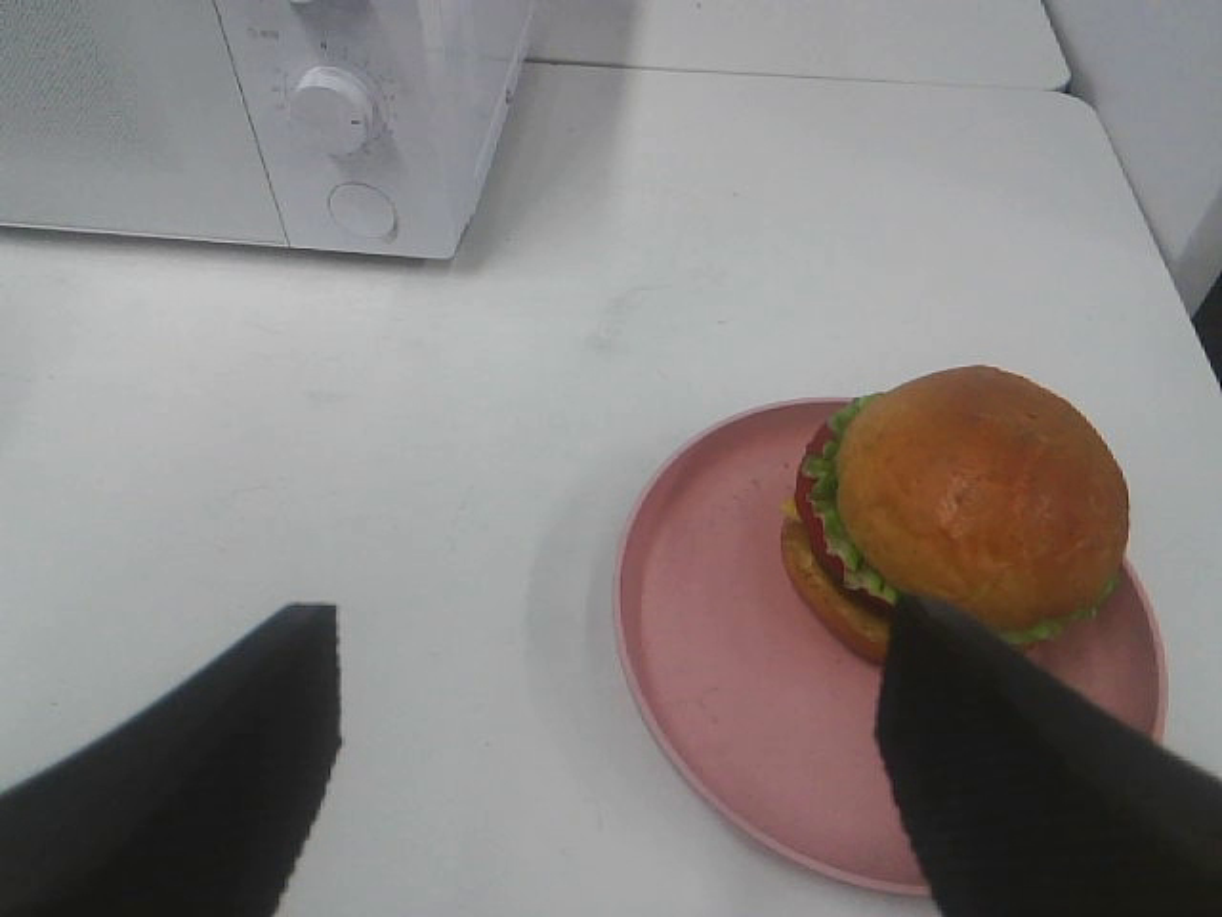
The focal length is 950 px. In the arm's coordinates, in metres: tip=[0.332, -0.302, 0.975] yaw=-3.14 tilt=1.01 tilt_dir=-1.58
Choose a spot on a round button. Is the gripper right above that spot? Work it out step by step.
Round button: pixel (363, 209)
Spot straight below the gripper: below the picture
Offset right in the picture ≈ -0.117 m
Offset up in the picture ≈ 0.345 m
Picture right, in the arm's axes = (cos(yaw), sin(yaw)) = (cos(-3.14), sin(-3.14)) = (-1.000, -0.002)
Picture up, in the arm's axes = (-sin(yaw), cos(yaw)) = (0.002, -1.000)
Move = offset right * picture right + offset up * picture up = -0.117 * (-1.000, -0.002) + 0.345 * (0.002, -1.000) = (0.118, -0.345) m
Target = tip + move = (0.332, -0.302) + (0.118, -0.345) = (0.450, -0.647) m
Distance to move = sqrt(0.118^2 + (-0.345)^2) = 0.365 m
Lined up (within 0.02 m)? 0.365 >= 0.02, so no
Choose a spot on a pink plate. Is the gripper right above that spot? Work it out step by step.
Pink plate: pixel (753, 698)
Spot straight below the gripper: below the picture
Offset right in the picture ≈ 0.065 m
Offset up in the picture ≈ 0.089 m
Picture right, in the arm's axes = (cos(yaw), sin(yaw)) = (cos(-3.14), sin(-3.14)) = (-1.000, -0.002)
Picture up, in the arm's axes = (-sin(yaw), cos(yaw)) = (0.002, -1.000)
Move = offset right * picture right + offset up * picture up = 0.065 * (-1.000, -0.002) + 0.089 * (0.002, -1.000) = (-0.065, -0.089) m
Target = tip + move = (0.332, -0.302) + (-0.065, -0.089) = (0.267, -0.391) m
Distance to move = sqrt((-0.065)^2 + (-0.089)^2) = 0.110 m
Lined up (within 0.02 m)? 0.110 >= 0.02, so no
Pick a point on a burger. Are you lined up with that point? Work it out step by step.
Burger: pixel (965, 488)
Spot straight below the gripper: below the picture
Offset right in the picture ≈ 0.118 m
Offset up in the picture ≈ 0.117 m
Picture right, in the arm's axes = (cos(yaw), sin(yaw)) = (cos(-3.14), sin(-3.14)) = (-1.000, -0.002)
Picture up, in the arm's axes = (-sin(yaw), cos(yaw)) = (0.002, -1.000)
Move = offset right * picture right + offset up * picture up = 0.118 * (-1.000, -0.002) + 0.117 * (0.002, -1.000) = (-0.118, -0.117) m
Target = tip + move = (0.332, -0.302) + (-0.118, -0.117) = (0.214, -0.419) m
Distance to move = sqrt((-0.118)^2 + (-0.117)^2) = 0.166 m
Lined up (within 0.02 m)? 0.166 >= 0.02, so no
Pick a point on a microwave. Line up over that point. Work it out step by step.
Microwave: pixel (333, 125)
Spot straight below the gripper: below the picture
Offset right in the picture ≈ -0.119 m
Offset up in the picture ≈ 0.333 m
Picture right, in the arm's axes = (cos(yaw), sin(yaw)) = (cos(-3.14), sin(-3.14)) = (-1.000, -0.002)
Picture up, in the arm's axes = (-sin(yaw), cos(yaw)) = (0.002, -1.000)
Move = offset right * picture right + offset up * picture up = -0.119 * (-1.000, -0.002) + 0.333 * (0.002, -1.000) = (0.120, -0.333) m
Target = tip + move = (0.332, -0.302) + (0.120, -0.333) = (0.452, -0.635) m
Distance to move = sqrt(0.120^2 + (-0.333)^2) = 0.354 m
Lined up before moving (within 0.02 m)? 0.354 >= 0.02, so no
